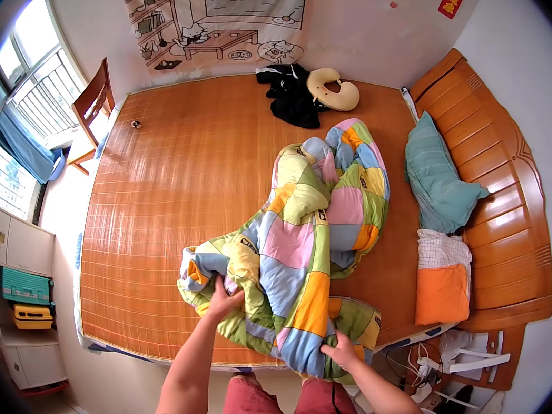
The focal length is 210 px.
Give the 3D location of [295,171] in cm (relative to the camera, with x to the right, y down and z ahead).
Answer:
(6.7, -12.2, 73.0)

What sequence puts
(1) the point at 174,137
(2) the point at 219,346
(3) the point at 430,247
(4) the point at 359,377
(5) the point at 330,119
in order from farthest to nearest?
(5) the point at 330,119
(1) the point at 174,137
(3) the point at 430,247
(2) the point at 219,346
(4) the point at 359,377

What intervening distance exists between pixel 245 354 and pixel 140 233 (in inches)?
25.24

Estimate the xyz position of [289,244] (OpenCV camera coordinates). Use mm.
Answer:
(38, 105, 588)

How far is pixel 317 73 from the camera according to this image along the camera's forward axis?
1029mm

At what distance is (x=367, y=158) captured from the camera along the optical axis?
863 mm

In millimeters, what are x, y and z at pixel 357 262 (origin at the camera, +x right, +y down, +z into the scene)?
(317, 216, 772)

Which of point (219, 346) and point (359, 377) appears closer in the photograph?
point (359, 377)

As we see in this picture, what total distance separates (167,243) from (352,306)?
0.75m

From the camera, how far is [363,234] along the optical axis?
0.70 meters

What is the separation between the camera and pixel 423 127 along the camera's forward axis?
0.92 m

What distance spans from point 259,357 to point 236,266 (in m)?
0.42

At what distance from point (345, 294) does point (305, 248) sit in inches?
12.60

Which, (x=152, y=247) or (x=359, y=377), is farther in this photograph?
(x=152, y=247)

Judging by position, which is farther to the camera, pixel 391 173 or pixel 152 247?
pixel 391 173

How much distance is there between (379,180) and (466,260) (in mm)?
592

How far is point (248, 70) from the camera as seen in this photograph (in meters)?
1.05

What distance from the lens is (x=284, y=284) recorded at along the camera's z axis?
0.49 metres

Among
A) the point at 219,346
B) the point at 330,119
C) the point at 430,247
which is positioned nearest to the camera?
the point at 219,346

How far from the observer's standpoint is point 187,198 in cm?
83.5

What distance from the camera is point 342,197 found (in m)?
0.72

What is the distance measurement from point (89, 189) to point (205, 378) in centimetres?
106.1

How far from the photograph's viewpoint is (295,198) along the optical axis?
650 mm
